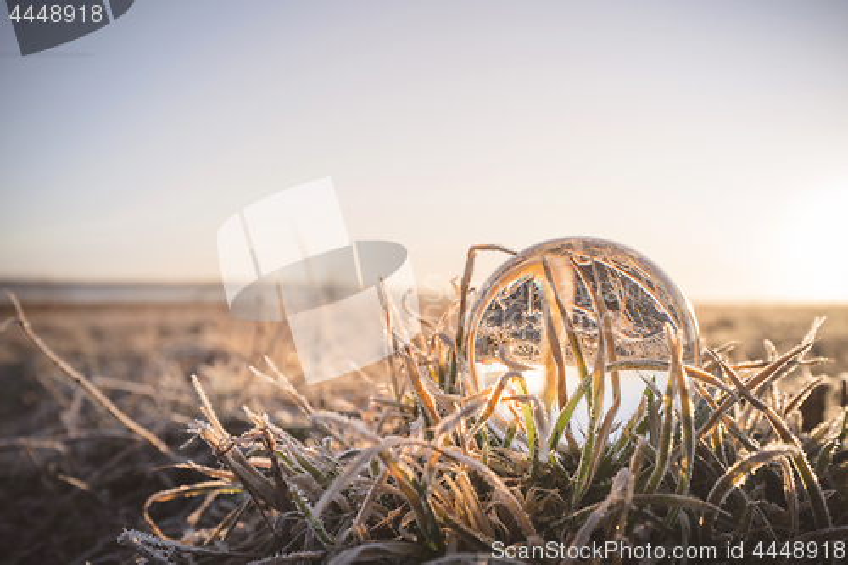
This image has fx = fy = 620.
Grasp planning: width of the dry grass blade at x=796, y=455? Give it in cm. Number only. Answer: 0.4
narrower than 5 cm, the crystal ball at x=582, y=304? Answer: no
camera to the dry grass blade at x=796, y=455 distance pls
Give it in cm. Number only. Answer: 18.5
